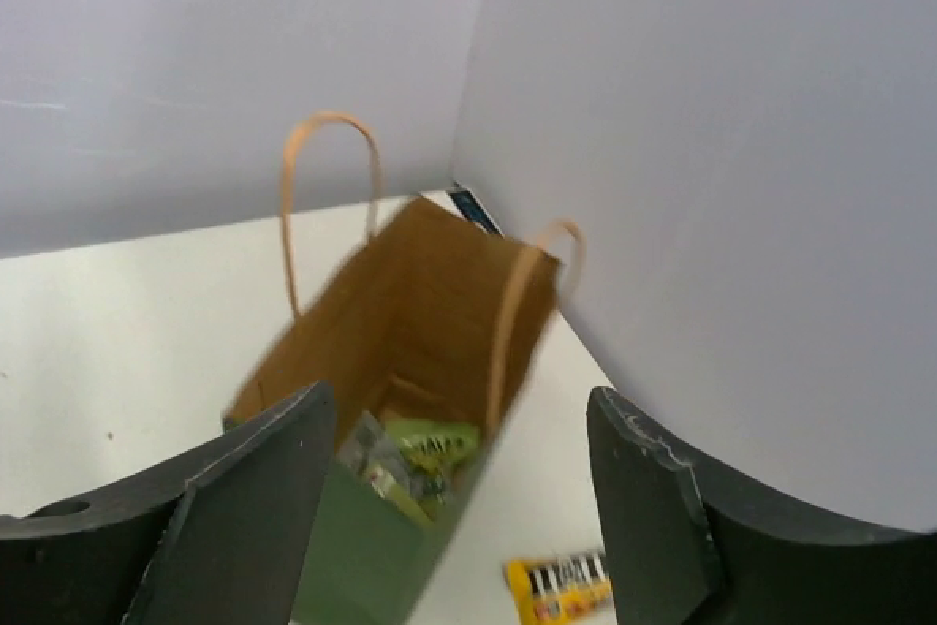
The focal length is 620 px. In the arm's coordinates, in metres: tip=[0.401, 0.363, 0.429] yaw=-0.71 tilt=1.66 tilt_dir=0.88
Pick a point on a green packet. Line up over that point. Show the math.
Green packet: at (434, 450)
Where the gripper would land: below the picture
Gap right in the picture ≈ 0.044 m
Gap up in the picture ≈ 0.234 m
Picture right, in the arm's axes = (cos(yaw), sin(yaw)) = (cos(-0.71), sin(-0.71)) = (0.758, -0.652)
Picture up, in the arm's axes = (-sin(yaw), cos(yaw)) = (0.652, 0.758)
Move = gap right × picture right + gap up × picture up = 0.044 × (0.758, -0.652) + 0.234 × (0.652, 0.758) = (0.186, 0.149) m
Goal = tip + move = (0.401, 0.363) + (0.186, 0.149) = (0.587, 0.512) m
Distance to move = √(0.186² + 0.149²) = 0.238 m
Lined up to begin with (within 0.02 m)? 0.238 ≥ 0.02, so no
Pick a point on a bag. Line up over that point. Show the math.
Bag: at (399, 315)
Where the gripper would land: below the picture
Gap right in the picture ≈ -0.010 m
Gap up in the picture ≈ 0.271 m
Picture right, in the arm's axes = (cos(yaw), sin(yaw)) = (cos(-0.71), sin(-0.71)) = (0.758, -0.652)
Picture up, in the arm's axes = (-sin(yaw), cos(yaw)) = (0.652, 0.758)
Move = gap right × picture right + gap up × picture up = -0.010 × (0.758, -0.652) + 0.271 × (0.652, 0.758) = (0.169, 0.212) m
Goal = tip + move = (0.401, 0.363) + (0.169, 0.212) = (0.570, 0.575) m
Distance to move = √(0.169² + 0.212²) = 0.271 m
Lined up to begin with (within 0.02 m)? 0.271 ≥ 0.02, so no
